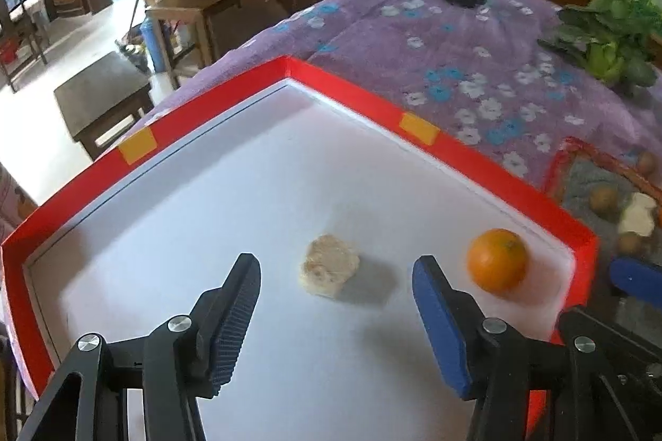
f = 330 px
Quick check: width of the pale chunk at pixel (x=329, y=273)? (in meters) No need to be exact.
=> The pale chunk at pixel (x=329, y=273): about 0.02 m.
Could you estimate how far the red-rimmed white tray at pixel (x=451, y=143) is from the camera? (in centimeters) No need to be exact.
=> I'd estimate 19 cm.
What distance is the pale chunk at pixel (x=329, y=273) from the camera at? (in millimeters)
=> The camera is 144 mm from the pale chunk at pixel (x=329, y=273).
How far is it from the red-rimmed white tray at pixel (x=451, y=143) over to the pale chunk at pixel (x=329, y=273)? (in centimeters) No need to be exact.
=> Best guess: 11 cm.
